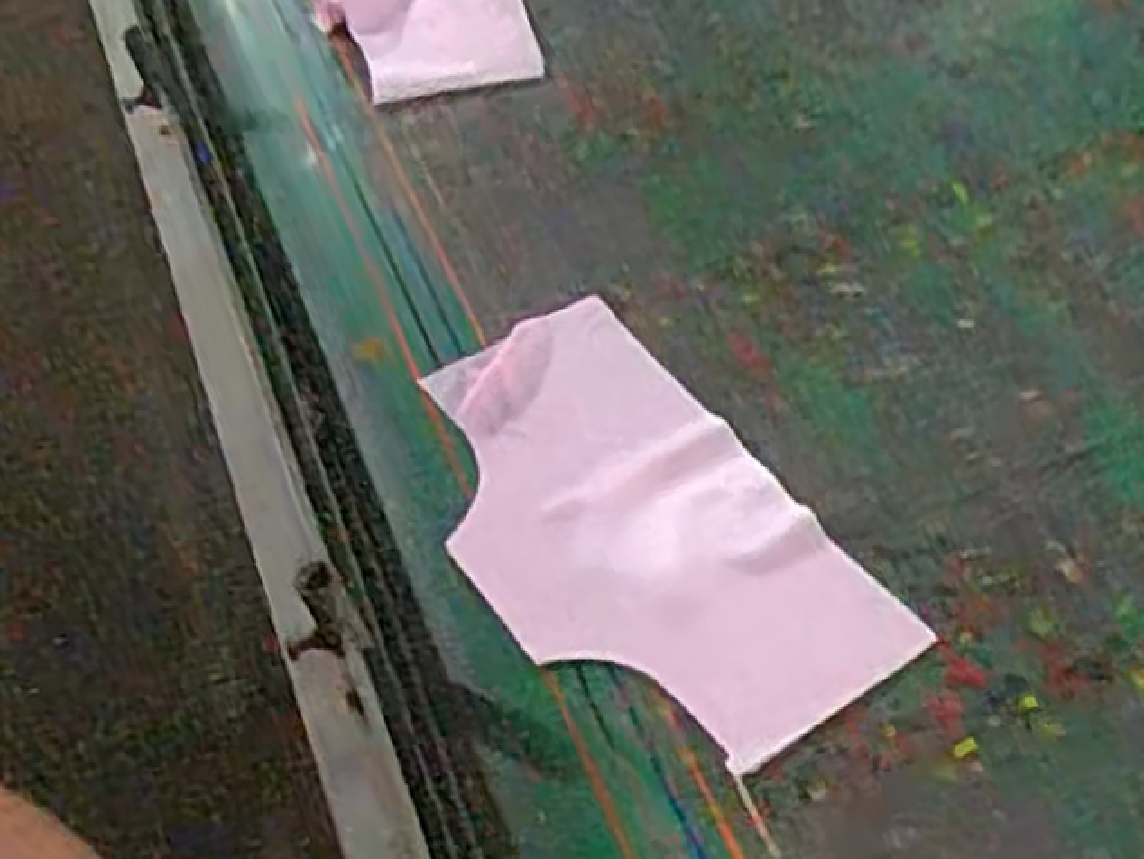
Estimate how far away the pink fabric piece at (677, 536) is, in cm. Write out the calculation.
Endpoints: (444, 365), (812, 732)
Real size ≈ 27.8 cm
Size in pixels = √((812 − 444)² + (732 − 365)²) = 520 px
Focal length ≈ 1320 px
Depth = focal length × real size / size in pixels = 1320 × 27.8 / 520 = 70.6 cm
